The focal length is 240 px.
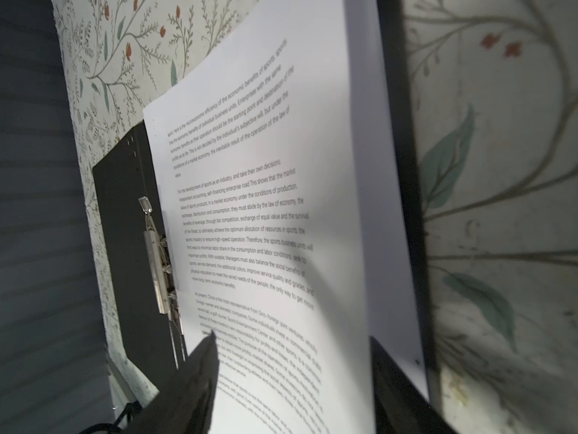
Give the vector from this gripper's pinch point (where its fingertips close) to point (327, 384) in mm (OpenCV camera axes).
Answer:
(20, 32, 31)

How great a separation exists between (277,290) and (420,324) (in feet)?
0.242

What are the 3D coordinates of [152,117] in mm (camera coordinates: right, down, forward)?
(-124, -85, 219)

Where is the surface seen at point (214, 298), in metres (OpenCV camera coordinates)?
(-0.060, 0.061, 0.196)

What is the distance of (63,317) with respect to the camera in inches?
20.45

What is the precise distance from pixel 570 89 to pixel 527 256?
44 millimetres

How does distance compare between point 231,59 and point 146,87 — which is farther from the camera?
point 146,87

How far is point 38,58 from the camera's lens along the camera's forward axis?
46.1 centimetres

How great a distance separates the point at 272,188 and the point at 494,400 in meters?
0.118

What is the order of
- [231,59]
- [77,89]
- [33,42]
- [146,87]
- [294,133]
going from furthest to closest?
[33,42] > [77,89] > [146,87] > [231,59] > [294,133]

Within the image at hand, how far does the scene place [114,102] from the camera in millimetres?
293

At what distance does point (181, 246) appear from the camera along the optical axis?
0.711ft

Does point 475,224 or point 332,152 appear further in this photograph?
point 332,152

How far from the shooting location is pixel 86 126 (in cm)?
39.5

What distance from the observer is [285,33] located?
11.3 centimetres

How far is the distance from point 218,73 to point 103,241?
0.408 meters

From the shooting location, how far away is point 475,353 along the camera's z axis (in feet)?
0.283

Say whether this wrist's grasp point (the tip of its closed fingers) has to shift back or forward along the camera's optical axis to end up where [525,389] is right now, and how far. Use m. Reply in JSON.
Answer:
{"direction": "back", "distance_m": 0.017}

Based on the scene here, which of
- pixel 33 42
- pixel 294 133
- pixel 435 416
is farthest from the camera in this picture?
pixel 33 42

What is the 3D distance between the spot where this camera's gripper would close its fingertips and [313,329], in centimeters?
3.4

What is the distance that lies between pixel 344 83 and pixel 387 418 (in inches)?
4.46

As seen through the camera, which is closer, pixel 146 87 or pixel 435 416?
pixel 435 416

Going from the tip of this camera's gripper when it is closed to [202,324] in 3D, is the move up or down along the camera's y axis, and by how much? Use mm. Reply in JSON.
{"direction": "down", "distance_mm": 39}

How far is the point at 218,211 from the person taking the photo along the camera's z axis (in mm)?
172

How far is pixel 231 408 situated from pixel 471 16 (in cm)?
26.4

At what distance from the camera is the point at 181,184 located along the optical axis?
0.658 feet

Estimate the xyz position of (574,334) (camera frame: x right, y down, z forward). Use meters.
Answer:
(0.081, 0.031, 0.070)
